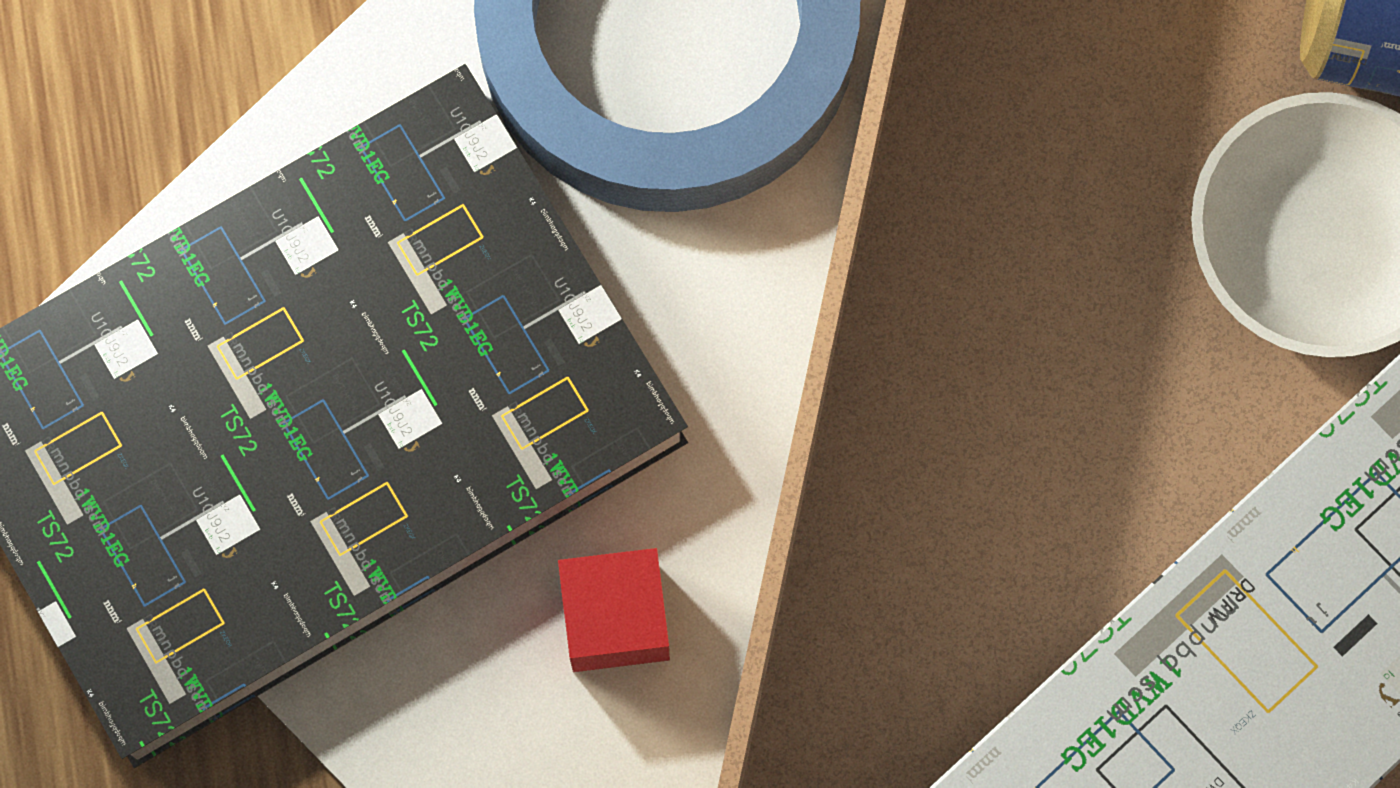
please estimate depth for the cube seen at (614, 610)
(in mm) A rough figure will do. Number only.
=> 987
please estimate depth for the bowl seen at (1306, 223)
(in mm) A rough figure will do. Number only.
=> 1031
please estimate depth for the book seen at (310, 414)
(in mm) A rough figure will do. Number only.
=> 1003
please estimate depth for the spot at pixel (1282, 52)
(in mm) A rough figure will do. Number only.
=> 1046
